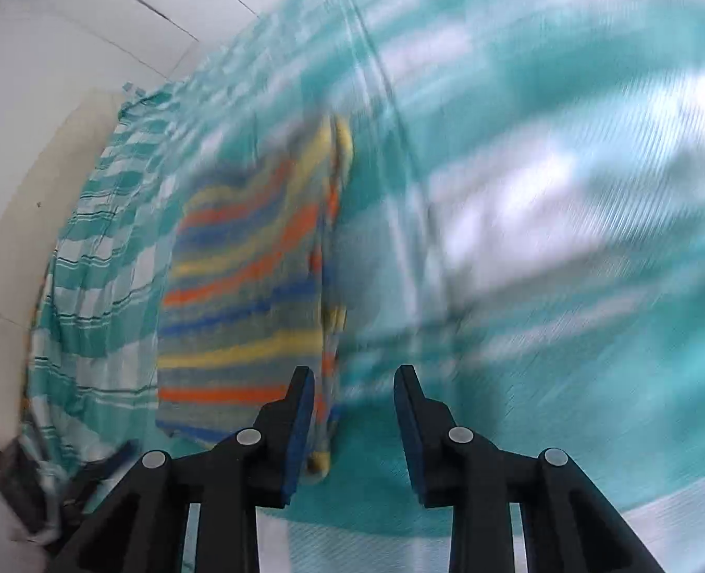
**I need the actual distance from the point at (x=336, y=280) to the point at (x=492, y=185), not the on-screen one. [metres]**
Best guess: 0.091 metres.

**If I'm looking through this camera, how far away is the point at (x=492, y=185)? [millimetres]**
131 millimetres or so.

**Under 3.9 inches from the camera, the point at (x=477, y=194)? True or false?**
False.

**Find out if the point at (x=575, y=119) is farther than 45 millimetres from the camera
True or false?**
True.

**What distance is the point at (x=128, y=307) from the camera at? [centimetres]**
It's about 43.0 centimetres away.

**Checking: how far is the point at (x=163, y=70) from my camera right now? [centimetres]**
That's 152.7 centimetres.

